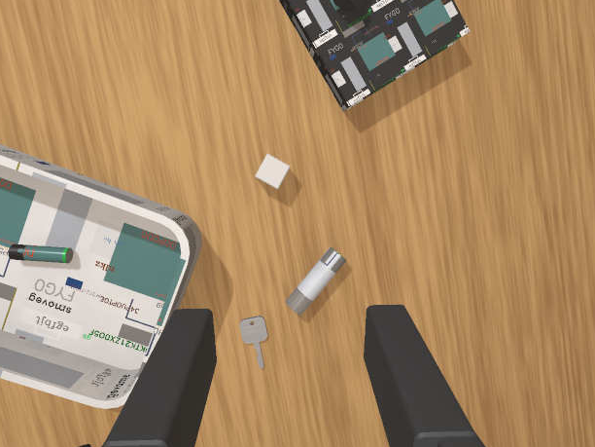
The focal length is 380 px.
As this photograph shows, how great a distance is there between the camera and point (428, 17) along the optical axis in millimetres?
342

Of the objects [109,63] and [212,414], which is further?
[212,414]

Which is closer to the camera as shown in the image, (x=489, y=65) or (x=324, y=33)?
(x=324, y=33)

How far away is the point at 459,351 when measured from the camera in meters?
0.404

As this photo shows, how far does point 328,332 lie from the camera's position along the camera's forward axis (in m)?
0.392

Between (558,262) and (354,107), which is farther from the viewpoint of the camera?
(558,262)

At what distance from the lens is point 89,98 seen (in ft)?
1.159

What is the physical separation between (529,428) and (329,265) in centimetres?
29.7

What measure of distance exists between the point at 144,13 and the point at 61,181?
0.172m

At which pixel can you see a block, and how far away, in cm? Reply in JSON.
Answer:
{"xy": [272, 171], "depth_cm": 34.8}

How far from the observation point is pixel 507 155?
38.8cm

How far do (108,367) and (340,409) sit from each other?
9.37 inches

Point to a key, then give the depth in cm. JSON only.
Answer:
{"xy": [254, 334], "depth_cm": 38.2}

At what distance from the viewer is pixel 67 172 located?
337 millimetres

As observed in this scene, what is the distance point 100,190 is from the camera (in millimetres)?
314

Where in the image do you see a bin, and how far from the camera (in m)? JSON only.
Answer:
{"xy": [84, 299], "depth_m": 0.367}

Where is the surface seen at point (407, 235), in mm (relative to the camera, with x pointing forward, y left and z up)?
(388, -113, -12)

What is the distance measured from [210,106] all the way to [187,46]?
0.190 ft

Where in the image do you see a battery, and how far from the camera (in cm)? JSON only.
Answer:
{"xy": [315, 280], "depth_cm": 36.4}

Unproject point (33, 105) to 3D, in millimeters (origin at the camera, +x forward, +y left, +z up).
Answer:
(350, 242, 108)

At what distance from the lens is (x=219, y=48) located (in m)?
0.357
